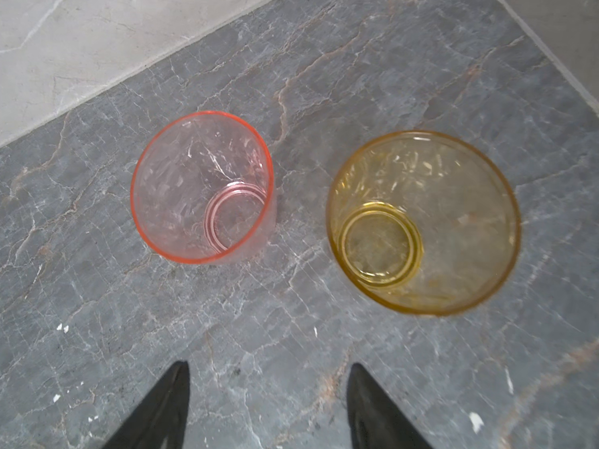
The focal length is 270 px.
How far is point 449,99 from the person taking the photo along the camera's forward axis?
24.5 cm

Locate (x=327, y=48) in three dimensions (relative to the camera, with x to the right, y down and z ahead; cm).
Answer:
(2.5, -15.9, 26.4)

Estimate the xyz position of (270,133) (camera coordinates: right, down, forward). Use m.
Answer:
(-0.029, -0.079, 0.249)

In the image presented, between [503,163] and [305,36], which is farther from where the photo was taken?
[305,36]

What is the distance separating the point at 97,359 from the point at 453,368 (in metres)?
0.279

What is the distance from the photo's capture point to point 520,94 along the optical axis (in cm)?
24.2

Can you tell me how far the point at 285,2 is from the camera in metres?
0.280

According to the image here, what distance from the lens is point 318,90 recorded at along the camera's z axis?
0.255m

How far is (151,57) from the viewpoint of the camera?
0.277 meters

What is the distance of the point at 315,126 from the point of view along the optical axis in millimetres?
247

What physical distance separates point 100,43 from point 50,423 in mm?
337

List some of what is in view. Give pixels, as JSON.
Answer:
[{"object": "pink glass", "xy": [202, 189]}]

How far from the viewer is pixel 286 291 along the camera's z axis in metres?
0.218

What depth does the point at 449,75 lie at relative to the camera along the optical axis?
0.820ft

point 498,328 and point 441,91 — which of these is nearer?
point 498,328

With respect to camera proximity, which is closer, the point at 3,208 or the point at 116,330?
the point at 116,330

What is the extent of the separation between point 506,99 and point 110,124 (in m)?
0.368

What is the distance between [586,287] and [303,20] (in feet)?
1.010
